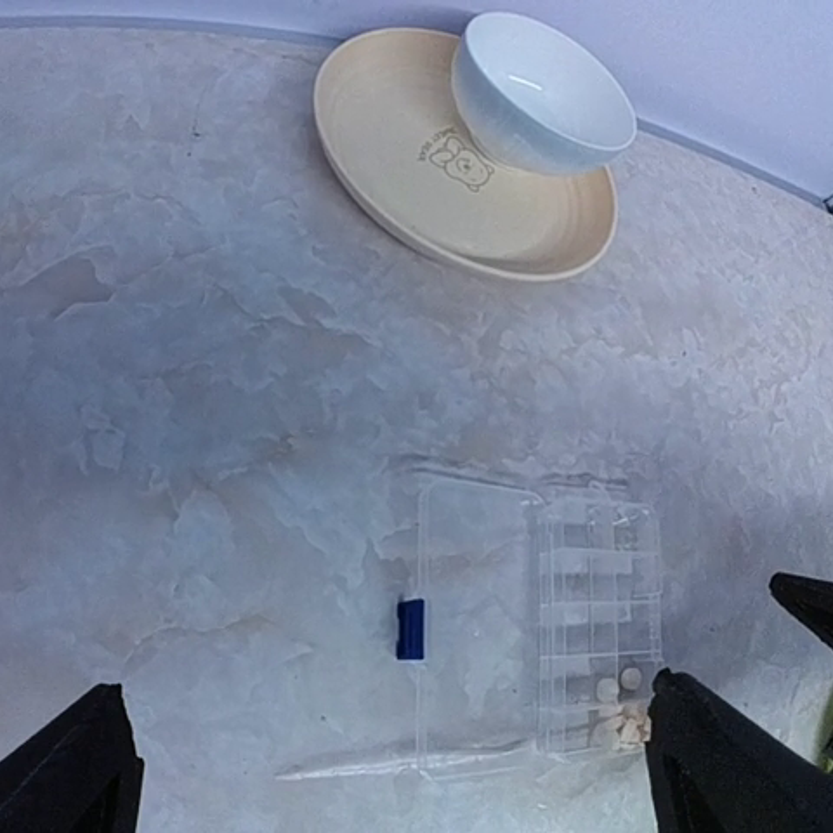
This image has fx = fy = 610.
If this photo were printed on thin paper and viewed from the front, which side would the white bowl located at (x=564, y=99) be on, left or right?
right
To reach the white bowl located at (x=564, y=99) from the image centre, should the gripper move away from or towards the image's right edge?
towards
